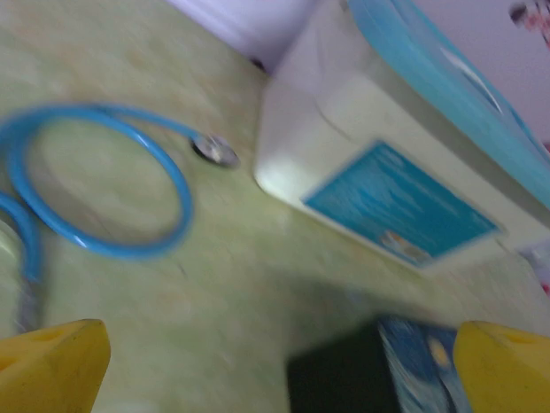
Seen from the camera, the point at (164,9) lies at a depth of 16 in.
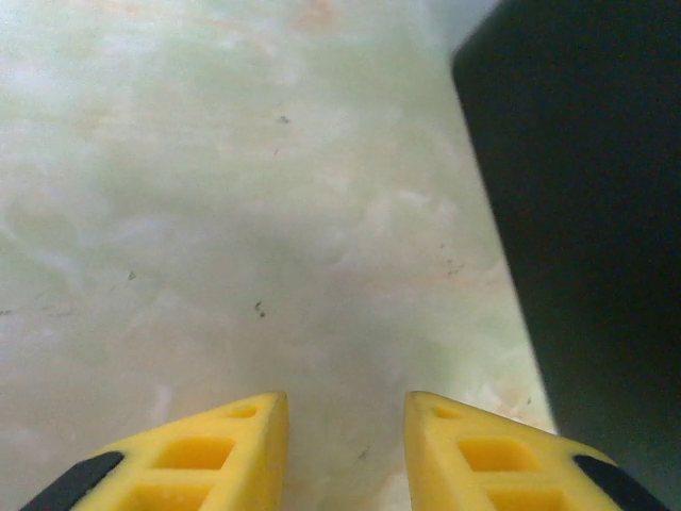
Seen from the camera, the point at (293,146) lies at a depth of 4 in.
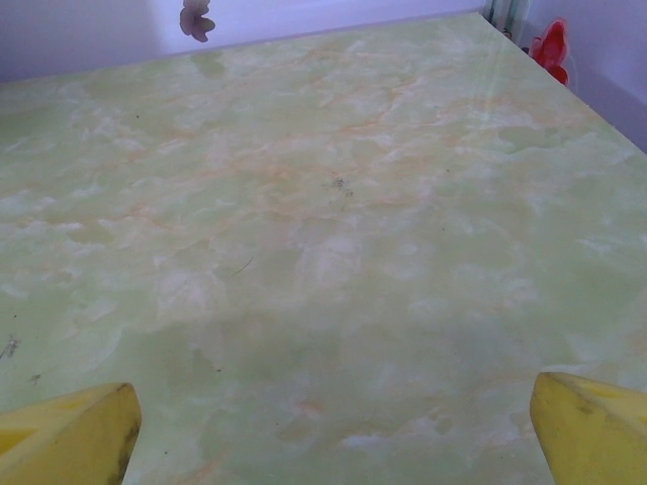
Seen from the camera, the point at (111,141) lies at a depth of 11 in.
